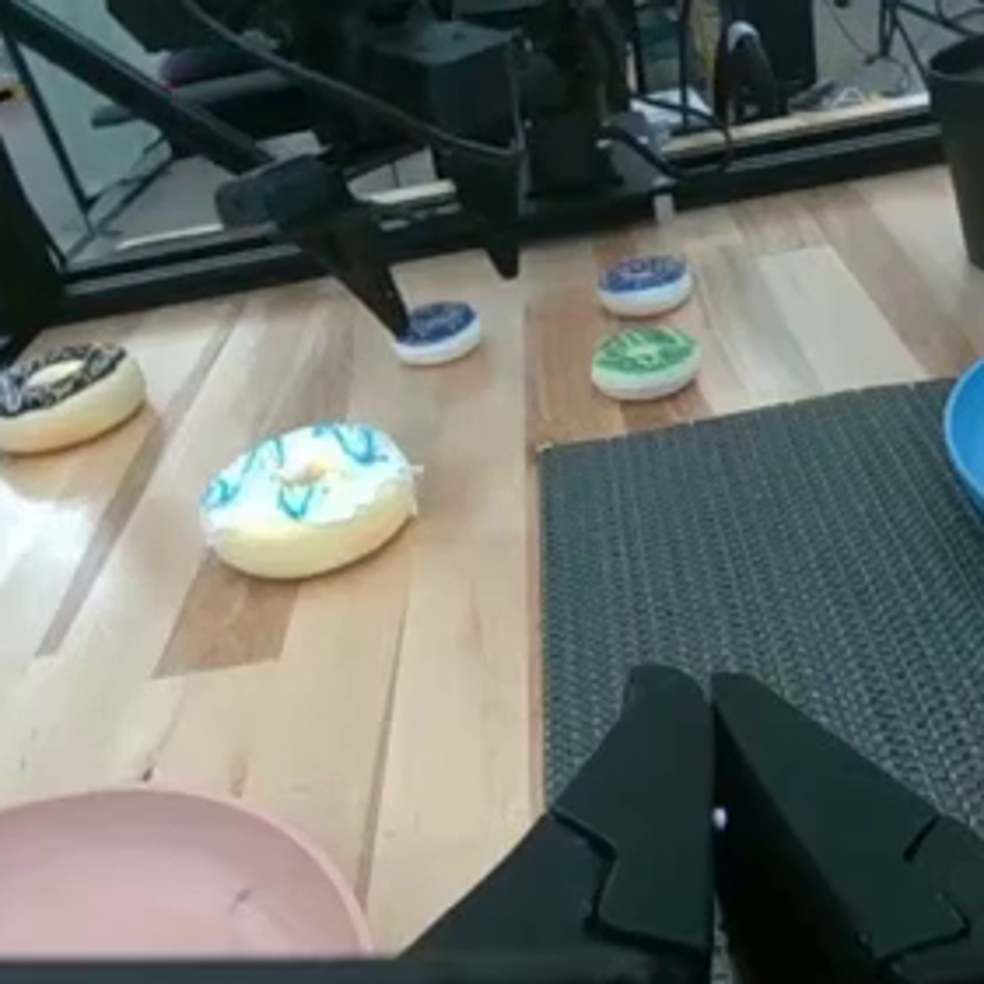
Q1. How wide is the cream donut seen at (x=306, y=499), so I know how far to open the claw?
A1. 7.9 cm

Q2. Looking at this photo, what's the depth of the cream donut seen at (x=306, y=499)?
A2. 42.7 cm

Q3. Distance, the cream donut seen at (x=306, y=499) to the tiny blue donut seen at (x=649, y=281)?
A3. 24.1 cm

